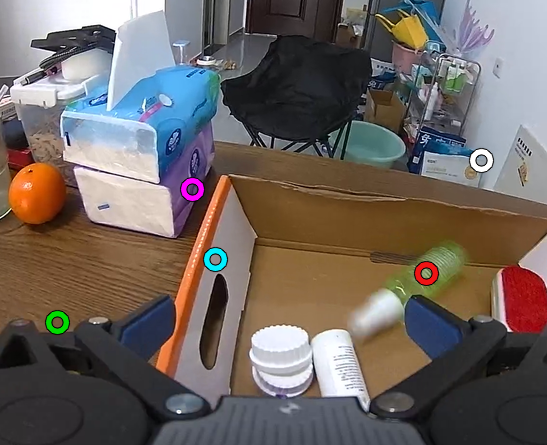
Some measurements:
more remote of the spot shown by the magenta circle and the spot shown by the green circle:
the spot shown by the magenta circle
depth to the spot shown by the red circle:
27.6 centimeters
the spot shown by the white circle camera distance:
144.5 centimeters
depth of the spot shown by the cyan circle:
23.5 centimeters
